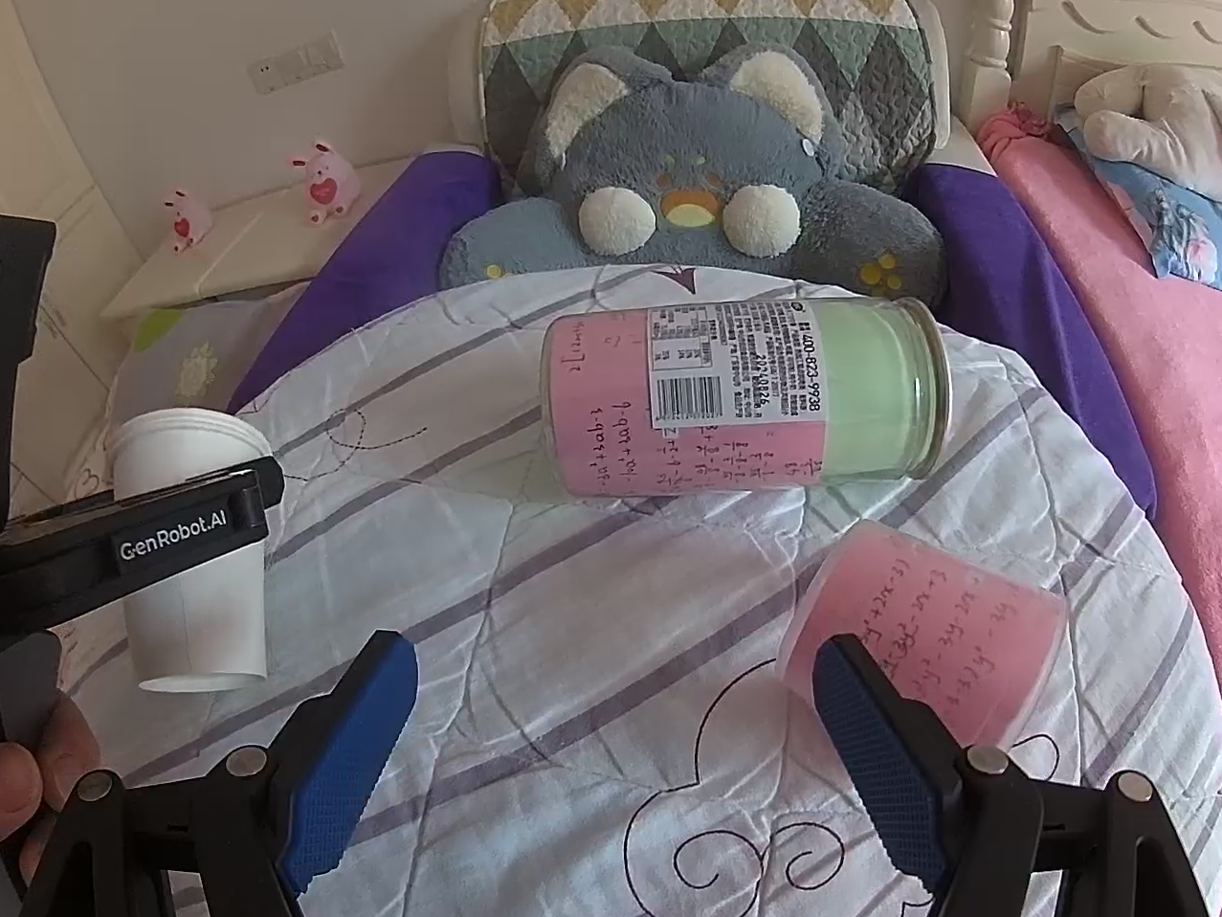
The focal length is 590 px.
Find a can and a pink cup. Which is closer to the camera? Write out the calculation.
Can: pixel (795, 390), depth ~ 17.3 cm
Pink cup: pixel (966, 640), depth ~ 12.3 cm
Depths: 12.3 < 17.3
Closer: pink cup
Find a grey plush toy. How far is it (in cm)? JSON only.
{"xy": [716, 169], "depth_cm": 64.0}
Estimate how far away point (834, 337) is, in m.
0.17
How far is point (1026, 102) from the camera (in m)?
0.66
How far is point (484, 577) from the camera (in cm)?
21.6
